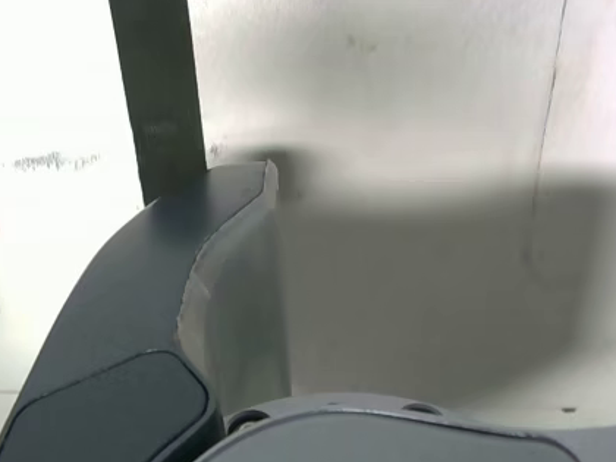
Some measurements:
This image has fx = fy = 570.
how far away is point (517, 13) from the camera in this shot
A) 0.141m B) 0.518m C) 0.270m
A
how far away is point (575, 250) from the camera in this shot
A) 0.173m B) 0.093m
A
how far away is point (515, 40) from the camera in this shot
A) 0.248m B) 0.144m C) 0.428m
B
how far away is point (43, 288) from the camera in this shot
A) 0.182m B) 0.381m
A
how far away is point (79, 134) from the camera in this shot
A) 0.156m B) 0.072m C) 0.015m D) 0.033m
A
